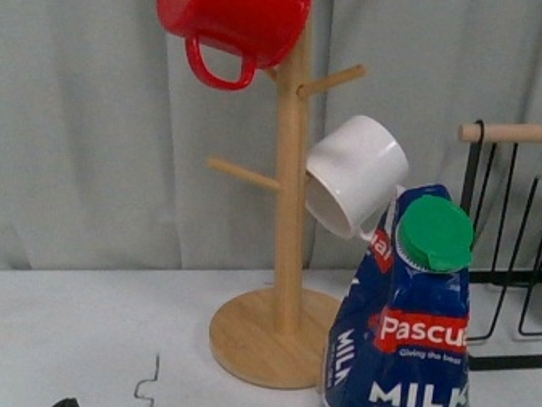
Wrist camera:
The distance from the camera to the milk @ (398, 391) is 27 centimeters.
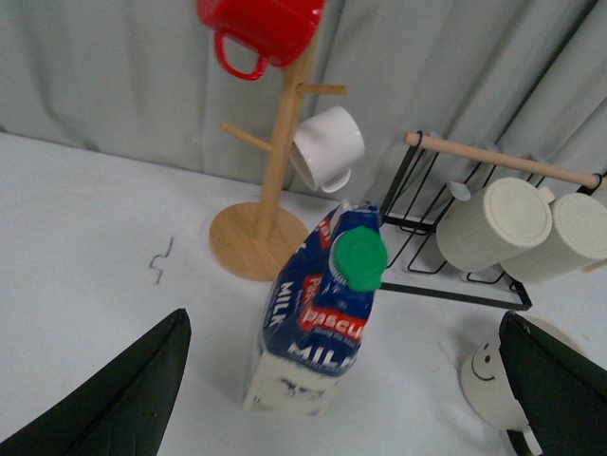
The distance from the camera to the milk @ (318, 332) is 22 centimeters.
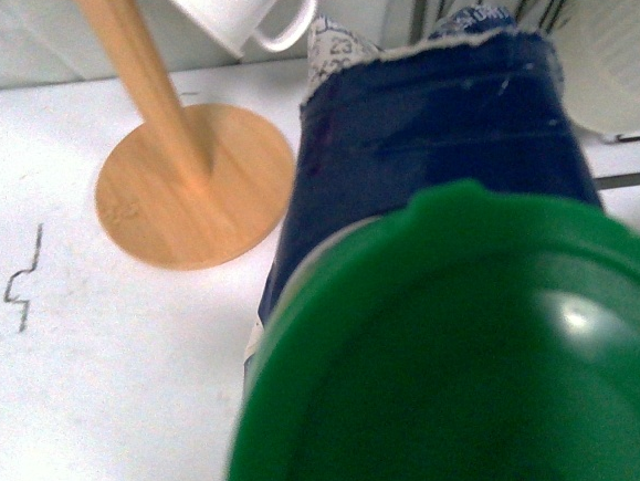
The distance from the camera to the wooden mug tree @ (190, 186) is 28 centimeters.
